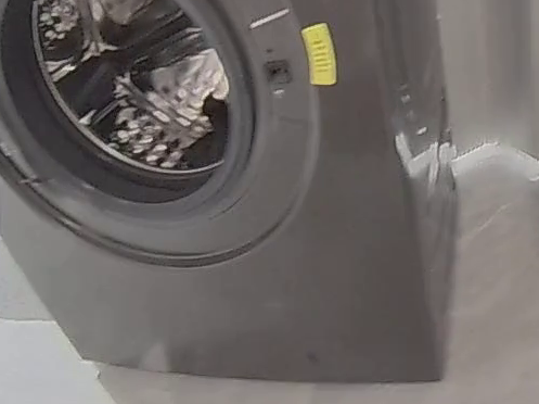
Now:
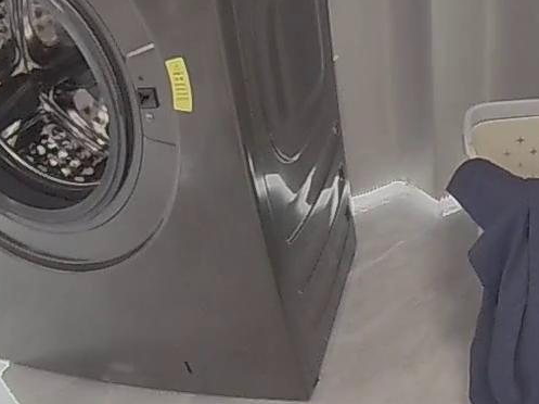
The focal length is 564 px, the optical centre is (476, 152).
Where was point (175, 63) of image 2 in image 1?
[315, 30]
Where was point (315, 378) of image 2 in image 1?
[444, 357]
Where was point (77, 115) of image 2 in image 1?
[156, 96]
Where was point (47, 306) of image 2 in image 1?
[151, 304]
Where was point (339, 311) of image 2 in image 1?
[454, 282]
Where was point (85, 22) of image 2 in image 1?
out of view
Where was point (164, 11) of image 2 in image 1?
out of view
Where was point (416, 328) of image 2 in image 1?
out of view
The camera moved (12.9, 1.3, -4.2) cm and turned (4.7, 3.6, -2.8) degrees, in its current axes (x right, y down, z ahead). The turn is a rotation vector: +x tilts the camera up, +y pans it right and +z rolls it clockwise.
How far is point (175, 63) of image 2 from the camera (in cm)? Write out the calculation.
Same point in image 1: (315, 30)
Lens distortion: too large to triangulate
Depth ≈ 50.2 cm
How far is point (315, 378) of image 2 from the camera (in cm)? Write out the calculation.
Same point in image 1: (444, 357)
Lens distortion: too large to triangulate
Depth ≈ 75.8 cm
